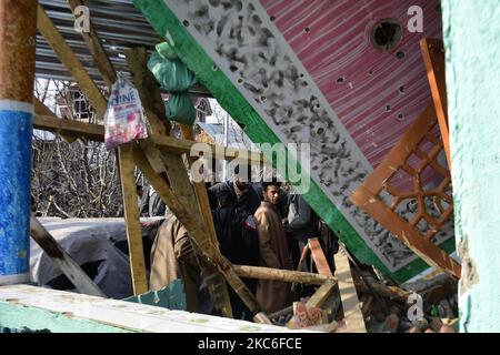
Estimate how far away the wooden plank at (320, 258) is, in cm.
397.8
